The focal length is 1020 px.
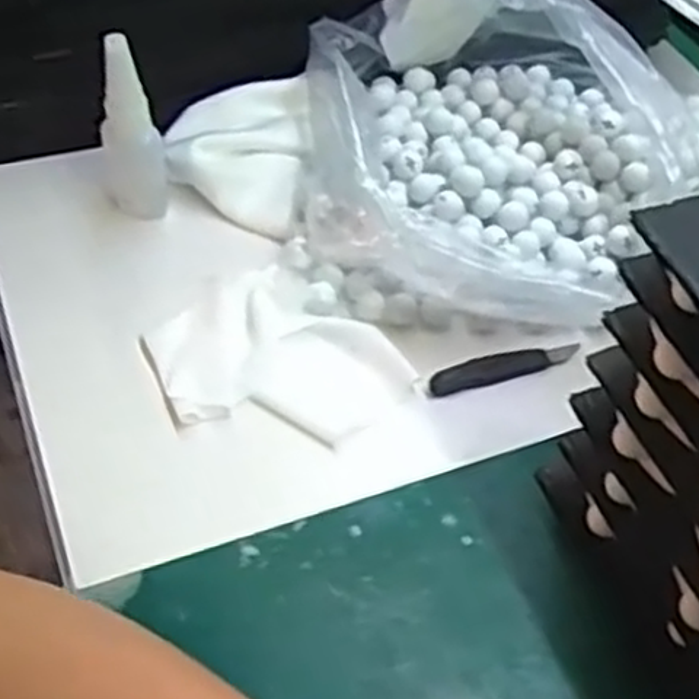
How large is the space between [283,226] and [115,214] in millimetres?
94

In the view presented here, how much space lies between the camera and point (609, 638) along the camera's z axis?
0.424 metres

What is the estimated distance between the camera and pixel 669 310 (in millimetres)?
365

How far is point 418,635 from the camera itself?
42.4cm

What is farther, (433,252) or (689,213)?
(433,252)

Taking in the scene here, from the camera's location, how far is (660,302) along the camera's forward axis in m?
0.367

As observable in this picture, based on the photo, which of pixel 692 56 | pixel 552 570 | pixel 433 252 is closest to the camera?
pixel 552 570

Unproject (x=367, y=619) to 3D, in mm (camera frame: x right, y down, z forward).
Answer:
(8, 113, 428)

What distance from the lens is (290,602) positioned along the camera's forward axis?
43.2 cm

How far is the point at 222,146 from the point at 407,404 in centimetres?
18.4

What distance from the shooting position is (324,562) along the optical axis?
0.447 metres

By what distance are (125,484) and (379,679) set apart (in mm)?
278

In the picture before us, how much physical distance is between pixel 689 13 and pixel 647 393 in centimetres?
41.6

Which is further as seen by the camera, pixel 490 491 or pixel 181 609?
pixel 490 491

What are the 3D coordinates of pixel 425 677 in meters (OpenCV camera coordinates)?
(0.031, 0.132, 0.412)

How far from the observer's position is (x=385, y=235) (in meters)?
0.505

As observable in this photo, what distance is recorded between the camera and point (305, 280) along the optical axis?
20.98 inches

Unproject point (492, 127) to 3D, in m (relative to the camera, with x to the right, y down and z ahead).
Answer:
(0.086, -0.134, 0.614)

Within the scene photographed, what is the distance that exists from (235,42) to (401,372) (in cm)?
24.8

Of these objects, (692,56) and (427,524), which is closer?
(427,524)

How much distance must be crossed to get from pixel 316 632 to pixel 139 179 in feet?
0.856

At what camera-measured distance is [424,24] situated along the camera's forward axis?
0.598m

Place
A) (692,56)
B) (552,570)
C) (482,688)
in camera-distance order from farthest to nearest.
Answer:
1. (692,56)
2. (552,570)
3. (482,688)
